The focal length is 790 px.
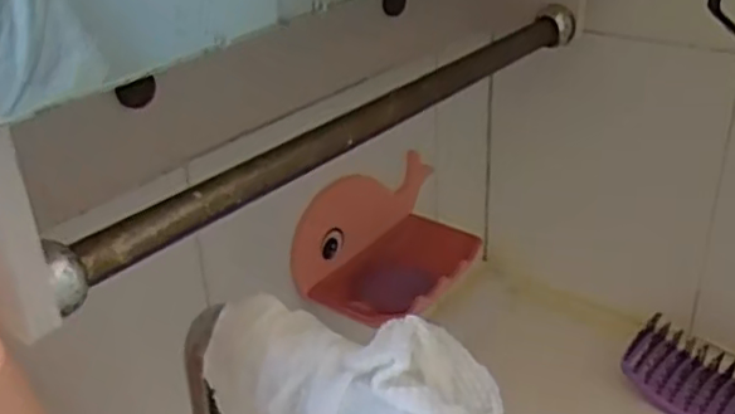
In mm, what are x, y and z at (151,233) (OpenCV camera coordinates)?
(-87, 11, 320)

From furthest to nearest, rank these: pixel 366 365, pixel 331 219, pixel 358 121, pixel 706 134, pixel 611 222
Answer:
pixel 611 222
pixel 706 134
pixel 331 219
pixel 358 121
pixel 366 365

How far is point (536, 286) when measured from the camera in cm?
76.8

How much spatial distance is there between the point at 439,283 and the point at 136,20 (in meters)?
0.735

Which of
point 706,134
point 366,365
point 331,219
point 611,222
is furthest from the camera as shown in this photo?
point 611,222

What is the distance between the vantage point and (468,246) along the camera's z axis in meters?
0.596

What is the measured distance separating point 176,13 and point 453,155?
505mm

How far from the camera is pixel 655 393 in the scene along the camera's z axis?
2.031ft

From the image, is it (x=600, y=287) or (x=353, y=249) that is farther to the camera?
(x=600, y=287)

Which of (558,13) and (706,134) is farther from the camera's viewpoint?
(706,134)

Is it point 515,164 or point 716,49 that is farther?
point 515,164

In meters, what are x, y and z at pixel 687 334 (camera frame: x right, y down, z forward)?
(0.267, 0.106, 0.647)

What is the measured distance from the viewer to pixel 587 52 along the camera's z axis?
59.8cm

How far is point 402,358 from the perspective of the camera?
0.281 m

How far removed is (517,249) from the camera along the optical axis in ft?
2.619

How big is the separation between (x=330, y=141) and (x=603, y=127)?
0.361 metres

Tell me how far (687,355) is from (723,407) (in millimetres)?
64

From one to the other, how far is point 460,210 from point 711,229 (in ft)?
0.782

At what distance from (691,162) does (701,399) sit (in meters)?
0.213

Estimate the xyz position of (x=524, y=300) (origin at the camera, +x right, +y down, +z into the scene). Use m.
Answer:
(0.148, 0.088, 0.738)

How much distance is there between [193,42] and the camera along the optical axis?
1.026m

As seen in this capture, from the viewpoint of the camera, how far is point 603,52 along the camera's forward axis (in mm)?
603

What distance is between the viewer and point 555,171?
725mm
